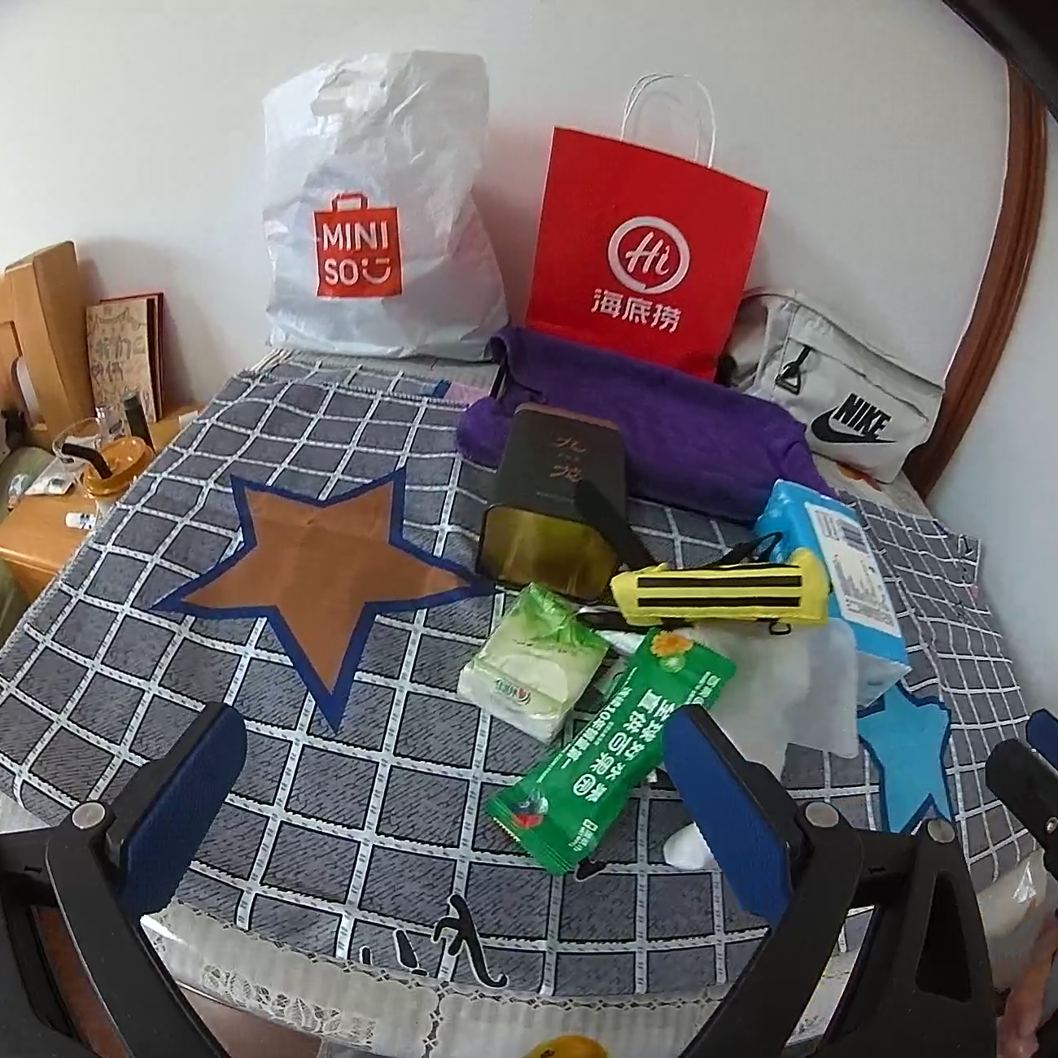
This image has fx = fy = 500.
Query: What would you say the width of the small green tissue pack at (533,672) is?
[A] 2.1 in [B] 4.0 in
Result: A
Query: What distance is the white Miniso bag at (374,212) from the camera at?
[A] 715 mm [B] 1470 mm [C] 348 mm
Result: C
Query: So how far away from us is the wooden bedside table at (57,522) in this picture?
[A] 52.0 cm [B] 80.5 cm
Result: A
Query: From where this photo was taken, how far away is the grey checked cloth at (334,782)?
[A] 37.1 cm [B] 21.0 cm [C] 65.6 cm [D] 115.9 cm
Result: B
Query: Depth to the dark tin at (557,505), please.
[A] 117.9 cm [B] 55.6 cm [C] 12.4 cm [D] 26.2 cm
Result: D
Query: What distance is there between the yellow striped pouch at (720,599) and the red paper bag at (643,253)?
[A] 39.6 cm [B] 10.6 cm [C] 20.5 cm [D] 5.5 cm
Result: A
